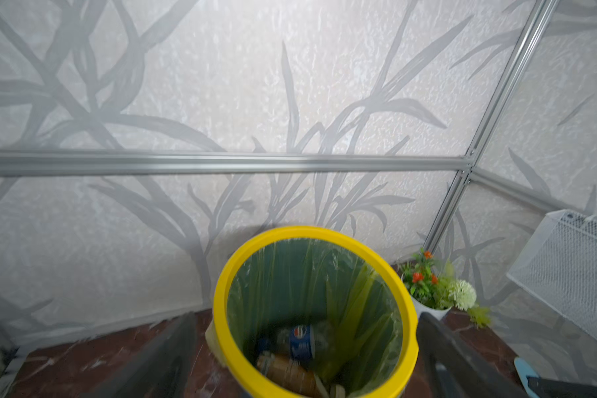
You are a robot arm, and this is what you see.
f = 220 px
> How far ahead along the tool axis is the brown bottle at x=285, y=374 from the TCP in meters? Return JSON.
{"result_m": 0.133}
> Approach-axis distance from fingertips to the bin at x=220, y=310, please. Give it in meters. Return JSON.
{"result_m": 0.122}
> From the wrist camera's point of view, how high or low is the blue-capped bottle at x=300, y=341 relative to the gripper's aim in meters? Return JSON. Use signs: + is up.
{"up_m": -0.330}
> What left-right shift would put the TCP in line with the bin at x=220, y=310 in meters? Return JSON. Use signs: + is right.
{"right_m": -0.100}
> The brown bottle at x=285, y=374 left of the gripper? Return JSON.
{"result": true}
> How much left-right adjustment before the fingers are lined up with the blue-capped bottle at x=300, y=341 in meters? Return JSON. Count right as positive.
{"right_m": -0.006}
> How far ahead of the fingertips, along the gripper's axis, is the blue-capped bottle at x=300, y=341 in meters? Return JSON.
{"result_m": 0.205}
